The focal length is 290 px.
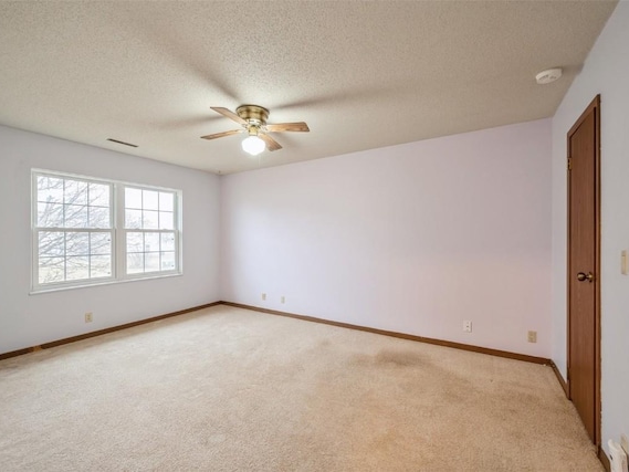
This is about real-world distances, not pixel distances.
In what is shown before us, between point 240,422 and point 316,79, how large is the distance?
2.51 metres

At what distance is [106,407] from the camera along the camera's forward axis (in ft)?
6.96

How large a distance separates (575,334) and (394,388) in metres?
1.38

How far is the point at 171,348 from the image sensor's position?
10.7ft

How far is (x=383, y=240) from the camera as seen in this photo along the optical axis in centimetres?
384

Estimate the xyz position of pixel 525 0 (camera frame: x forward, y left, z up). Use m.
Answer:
(1.45, -1.04, 1.16)

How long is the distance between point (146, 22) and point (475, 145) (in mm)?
3206

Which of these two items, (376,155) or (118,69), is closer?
(118,69)

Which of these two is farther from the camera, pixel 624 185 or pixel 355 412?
pixel 355 412

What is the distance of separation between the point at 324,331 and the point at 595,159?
3.20 metres

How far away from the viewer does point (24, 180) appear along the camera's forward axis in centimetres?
314

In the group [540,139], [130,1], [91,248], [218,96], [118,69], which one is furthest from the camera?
[91,248]

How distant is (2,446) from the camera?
1715mm

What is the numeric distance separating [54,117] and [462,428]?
4.38 m

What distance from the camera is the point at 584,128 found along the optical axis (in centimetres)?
196

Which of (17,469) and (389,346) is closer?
(17,469)

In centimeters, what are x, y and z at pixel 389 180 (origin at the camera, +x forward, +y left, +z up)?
(379, -98, 72)

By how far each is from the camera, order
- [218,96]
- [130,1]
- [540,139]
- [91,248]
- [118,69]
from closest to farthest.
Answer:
1. [130,1]
2. [118,69]
3. [218,96]
4. [540,139]
5. [91,248]

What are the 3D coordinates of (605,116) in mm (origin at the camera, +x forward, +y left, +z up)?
(1649, -1618, 665)

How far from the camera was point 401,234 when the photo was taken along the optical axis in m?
3.71

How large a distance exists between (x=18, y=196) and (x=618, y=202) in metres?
5.05

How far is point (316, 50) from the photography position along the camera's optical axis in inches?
70.8

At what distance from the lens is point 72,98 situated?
7.84 feet
